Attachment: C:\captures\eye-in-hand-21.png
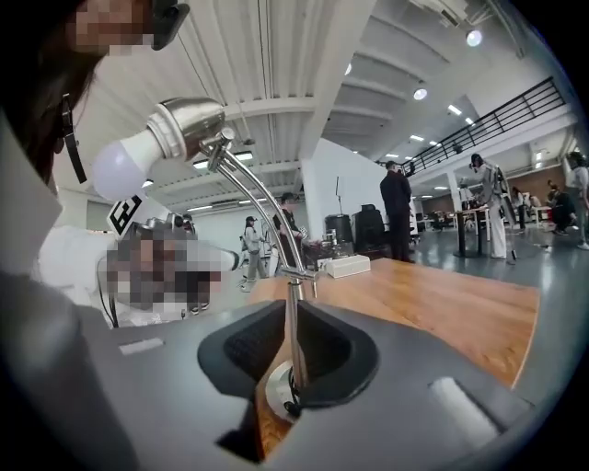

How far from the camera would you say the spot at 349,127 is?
5.46 m
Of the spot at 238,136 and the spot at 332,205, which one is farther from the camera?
the spot at 332,205
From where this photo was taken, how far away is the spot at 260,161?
3.25 m
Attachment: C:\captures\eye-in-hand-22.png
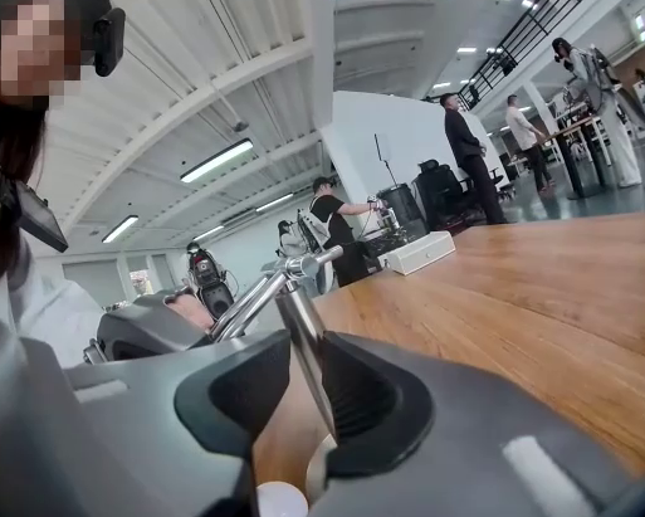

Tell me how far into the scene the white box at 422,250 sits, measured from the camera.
0.72 m
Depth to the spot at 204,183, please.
3.23 m
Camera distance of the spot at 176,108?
1.29 m
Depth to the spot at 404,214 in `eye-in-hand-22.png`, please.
2.91 m
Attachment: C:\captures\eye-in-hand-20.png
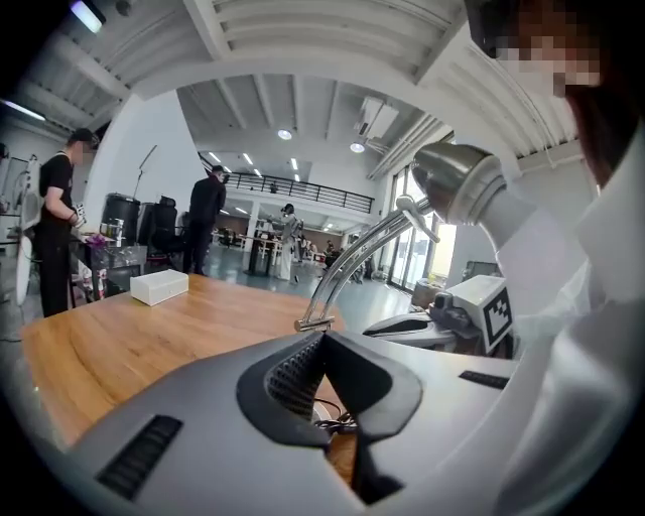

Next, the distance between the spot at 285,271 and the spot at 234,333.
2.77 m
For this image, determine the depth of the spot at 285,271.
3.18 m
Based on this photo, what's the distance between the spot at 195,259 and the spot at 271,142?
6.35 m
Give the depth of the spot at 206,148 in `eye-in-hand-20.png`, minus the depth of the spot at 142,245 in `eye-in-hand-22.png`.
1.48 m
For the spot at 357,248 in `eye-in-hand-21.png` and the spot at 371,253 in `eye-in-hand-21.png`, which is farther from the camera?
the spot at 357,248 in `eye-in-hand-21.png`
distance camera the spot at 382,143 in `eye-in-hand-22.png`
2.44 m
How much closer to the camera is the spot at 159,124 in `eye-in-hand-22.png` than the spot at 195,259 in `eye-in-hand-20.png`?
0.58 m
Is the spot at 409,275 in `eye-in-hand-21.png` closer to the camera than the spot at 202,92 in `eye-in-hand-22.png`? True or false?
true
